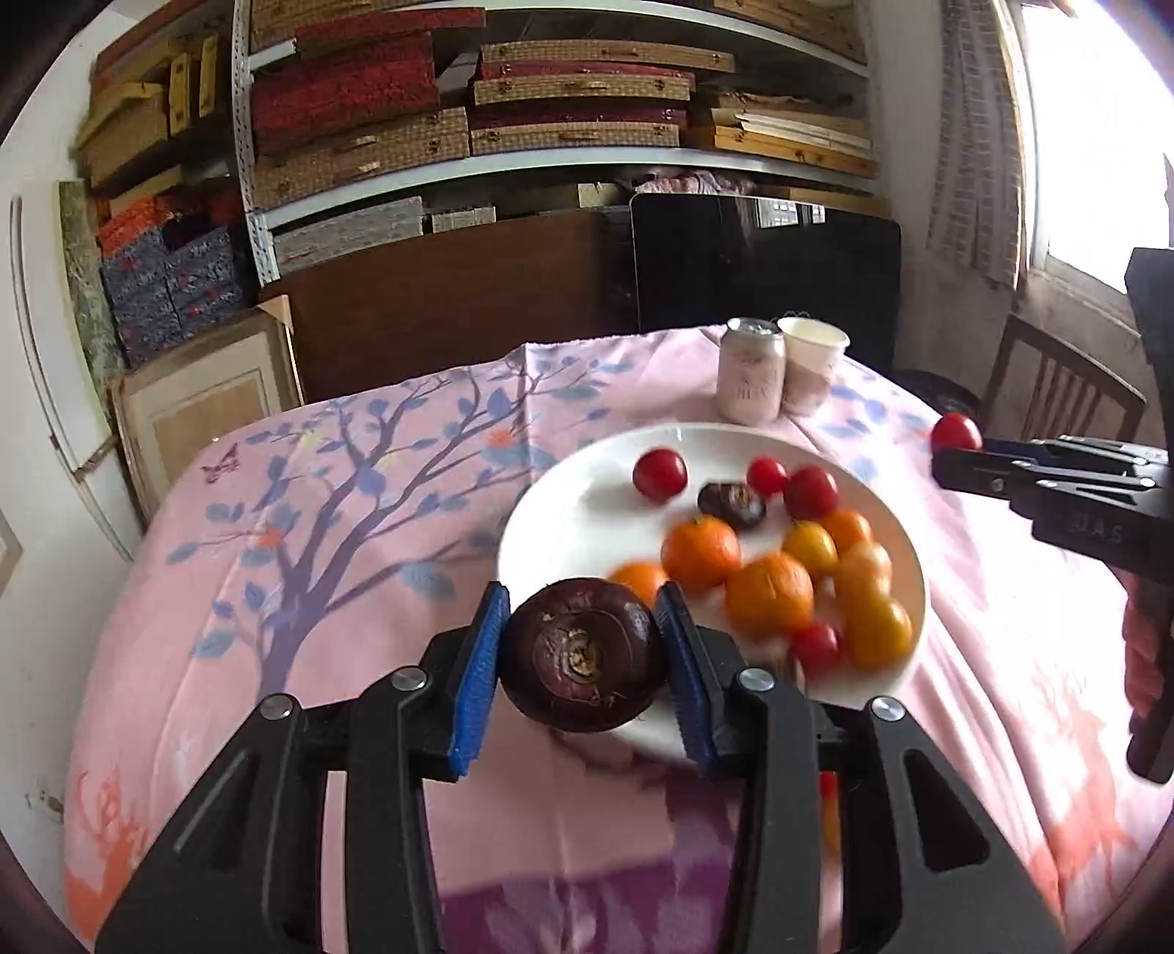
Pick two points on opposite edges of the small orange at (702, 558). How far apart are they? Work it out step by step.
Actual span: about 3.9 cm
Edges: (686, 520), (714, 586)
Apparent span = sqrt((714 - 686)^2 + (586 - 520)^2) = 72 px
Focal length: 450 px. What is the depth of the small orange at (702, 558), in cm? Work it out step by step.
Depth = focal length * actual span / apparent span = 450 * 3.9 / 72 = 24.4 cm
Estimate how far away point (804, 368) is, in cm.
38.5
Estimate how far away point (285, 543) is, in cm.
31.3
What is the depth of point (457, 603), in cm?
26.5
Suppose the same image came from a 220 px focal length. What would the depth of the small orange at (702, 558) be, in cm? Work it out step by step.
Depth = focal length * actual span / apparent span = 220 * 3.9 / 72 = 11.9 cm
